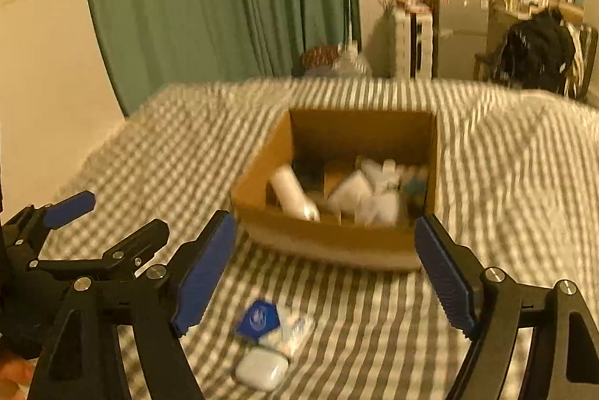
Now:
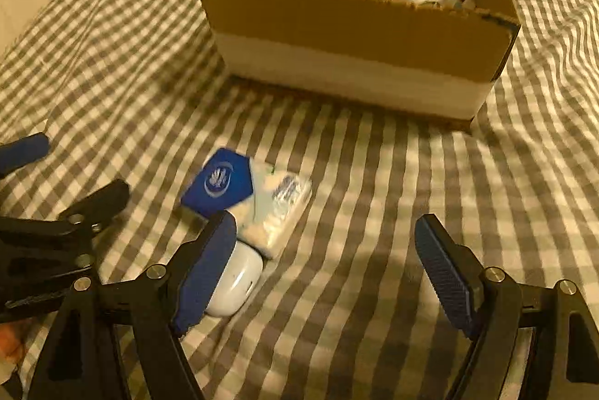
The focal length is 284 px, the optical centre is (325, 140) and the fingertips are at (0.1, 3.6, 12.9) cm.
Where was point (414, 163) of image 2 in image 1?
[378, 302]
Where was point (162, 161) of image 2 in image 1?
[217, 302]
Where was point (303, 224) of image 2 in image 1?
[310, 342]
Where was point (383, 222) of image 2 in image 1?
[357, 339]
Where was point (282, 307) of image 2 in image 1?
[301, 384]
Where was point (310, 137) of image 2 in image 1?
[312, 288]
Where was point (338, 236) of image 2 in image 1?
[330, 347]
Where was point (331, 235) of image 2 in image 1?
[326, 347]
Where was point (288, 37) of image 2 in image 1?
[292, 232]
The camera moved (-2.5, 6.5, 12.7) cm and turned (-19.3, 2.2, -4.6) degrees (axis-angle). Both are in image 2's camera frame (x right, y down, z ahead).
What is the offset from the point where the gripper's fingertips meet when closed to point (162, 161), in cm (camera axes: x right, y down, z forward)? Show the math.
Match in image 1: (217, 302)
Lens distortion: too large to triangulate
Estimated depth ≈ 20.1 cm
Right of the camera ≈ -13.2 cm
Down from the camera ≈ 1.7 cm
From the fingertips = (right, down, depth) − fingertips = (-13.2, 1.7, 20.1) − (0.1, 3.6, 12.9) = (-13.3, -1.9, 7.2) cm
Between the fingers? no
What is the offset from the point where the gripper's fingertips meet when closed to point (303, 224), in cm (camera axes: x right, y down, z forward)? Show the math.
Match in image 1: (310, 342)
Lens distortion: too large to triangulate
Estimated depth ≈ 16.8 cm
Right of the camera ≈ -1.4 cm
Down from the camera ≈ 5.1 cm
From the fingertips = (right, down, depth) − fingertips = (-1.4, 5.1, 16.8) − (0.1, 3.6, 12.9) = (-1.5, 1.5, 3.9) cm
Between the fingers? no
